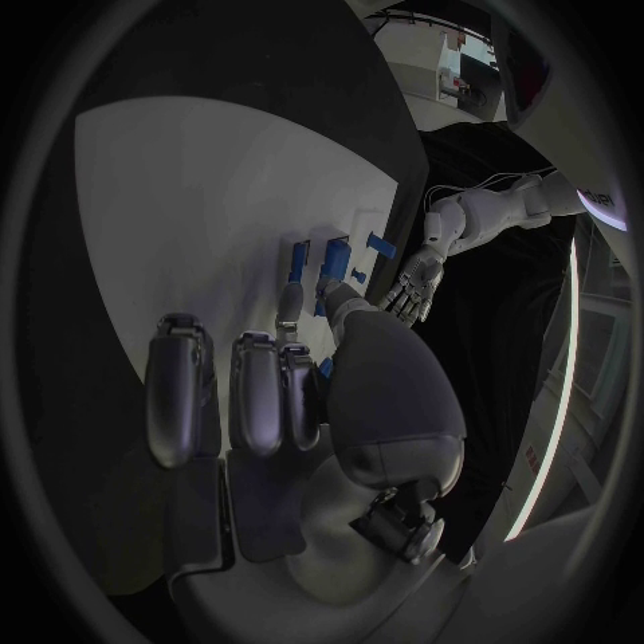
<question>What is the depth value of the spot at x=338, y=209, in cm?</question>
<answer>approximately 17.0 centimeters</answer>
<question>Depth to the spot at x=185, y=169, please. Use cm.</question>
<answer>approximately 5.7 centimeters</answer>
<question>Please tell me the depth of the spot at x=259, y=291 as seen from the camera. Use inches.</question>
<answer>approximately 5.2 inches</answer>
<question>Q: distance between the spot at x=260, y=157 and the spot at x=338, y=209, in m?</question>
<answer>approximately 0.102 meters</answer>
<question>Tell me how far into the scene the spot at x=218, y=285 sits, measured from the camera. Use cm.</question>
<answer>approximately 10.0 centimeters</answer>
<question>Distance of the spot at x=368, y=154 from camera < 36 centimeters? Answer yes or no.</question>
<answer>yes</answer>
